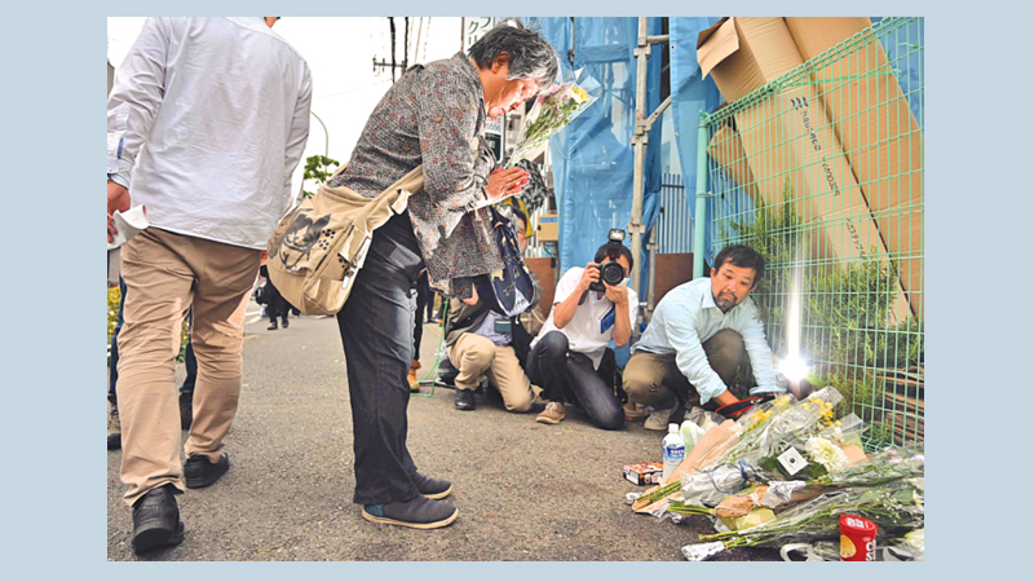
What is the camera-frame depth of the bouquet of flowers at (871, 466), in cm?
166.5
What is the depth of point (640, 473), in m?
2.234
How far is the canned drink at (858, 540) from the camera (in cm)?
151.2
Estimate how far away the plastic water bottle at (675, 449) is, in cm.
216.8
